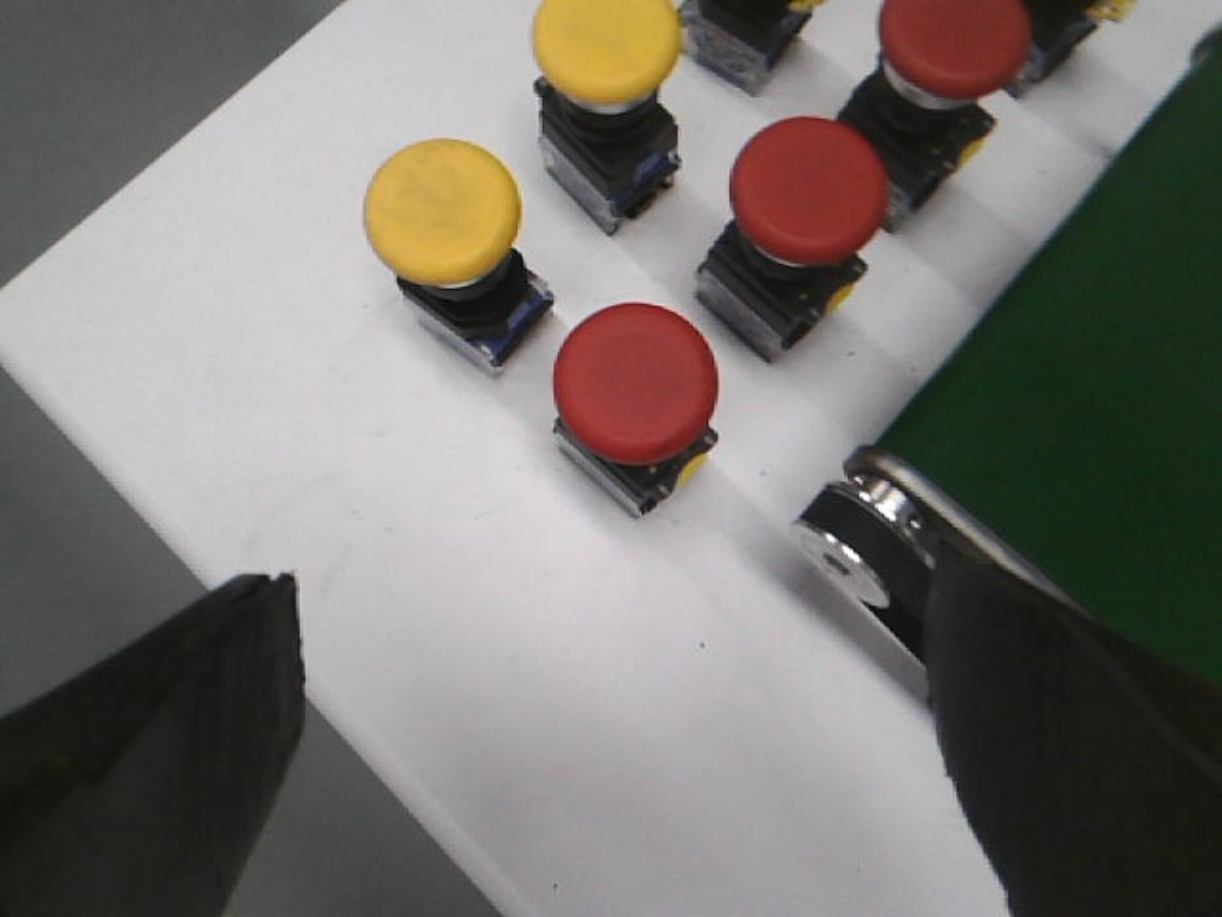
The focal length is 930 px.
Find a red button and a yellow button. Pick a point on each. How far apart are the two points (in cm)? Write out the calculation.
Red button: at (634, 383), depth ≈ 21.5 cm
Yellow button: at (443, 201), depth ≈ 22.6 cm
Difference across the image ≈ 6.4 cm
Depth difference = 22.6 - 21.5 = 1.1 cm
Total distance = √(difference across the image² + depth difference²) = √(6.4² + 1.1²) = 6.5 cm
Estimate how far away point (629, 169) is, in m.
0.274
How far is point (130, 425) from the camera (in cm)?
28.8
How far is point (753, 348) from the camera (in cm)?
29.4
